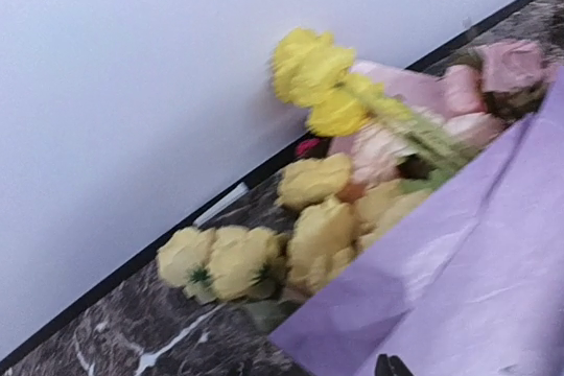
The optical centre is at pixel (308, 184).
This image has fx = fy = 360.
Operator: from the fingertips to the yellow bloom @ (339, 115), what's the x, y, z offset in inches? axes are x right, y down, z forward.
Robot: (0.7, -3.9, 5.7)
